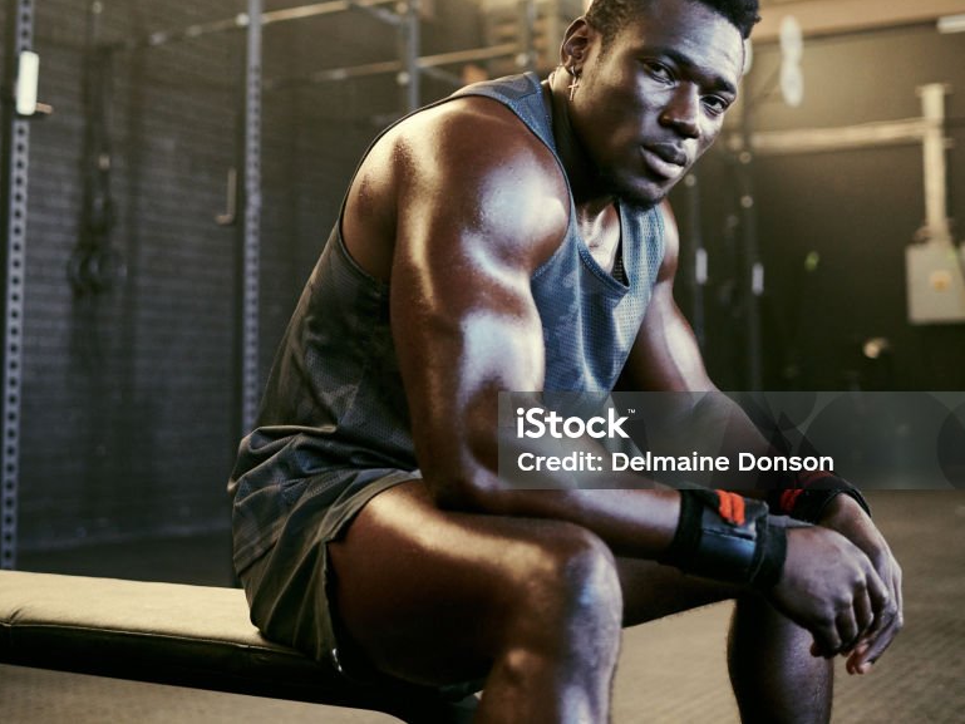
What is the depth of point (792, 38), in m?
8.57
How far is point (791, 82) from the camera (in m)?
8.96
